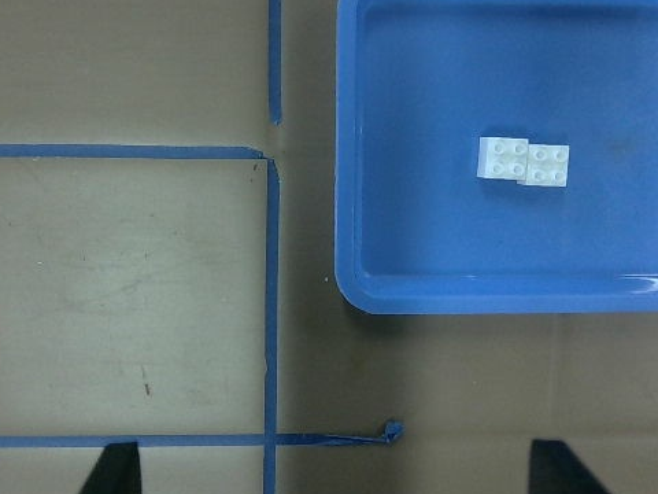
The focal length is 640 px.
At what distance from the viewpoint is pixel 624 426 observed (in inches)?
22.56

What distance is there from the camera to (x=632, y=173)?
1.757 feet

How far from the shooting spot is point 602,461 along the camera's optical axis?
1.891 feet

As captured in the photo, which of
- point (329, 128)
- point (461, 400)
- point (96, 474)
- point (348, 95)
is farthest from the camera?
point (461, 400)

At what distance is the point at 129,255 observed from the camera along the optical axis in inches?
19.81

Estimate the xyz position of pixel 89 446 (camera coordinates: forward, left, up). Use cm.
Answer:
(52.6, 19.9, -16.6)

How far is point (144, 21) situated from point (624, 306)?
0.44 meters

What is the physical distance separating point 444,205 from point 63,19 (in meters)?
0.33

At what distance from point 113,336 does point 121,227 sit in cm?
9.1

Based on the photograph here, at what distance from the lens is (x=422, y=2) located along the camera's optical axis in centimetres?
49.2

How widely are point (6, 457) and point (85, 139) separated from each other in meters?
0.27

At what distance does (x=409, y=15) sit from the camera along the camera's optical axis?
19.47 inches

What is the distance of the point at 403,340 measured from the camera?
539 millimetres

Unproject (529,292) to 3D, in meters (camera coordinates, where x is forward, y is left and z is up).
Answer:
(0.518, -0.159, -0.036)

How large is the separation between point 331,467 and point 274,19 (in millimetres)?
372

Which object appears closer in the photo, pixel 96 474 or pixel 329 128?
pixel 96 474

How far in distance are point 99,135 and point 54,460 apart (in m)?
0.27

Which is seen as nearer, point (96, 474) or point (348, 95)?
point (96, 474)

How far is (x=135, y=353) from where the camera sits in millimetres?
517

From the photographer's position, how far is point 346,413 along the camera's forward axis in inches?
21.43

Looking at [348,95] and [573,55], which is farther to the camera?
[573,55]

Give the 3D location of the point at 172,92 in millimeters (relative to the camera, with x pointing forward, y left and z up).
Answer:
(486, 123, 121)

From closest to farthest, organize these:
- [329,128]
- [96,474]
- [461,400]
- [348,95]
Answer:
[96,474] < [348,95] < [329,128] < [461,400]
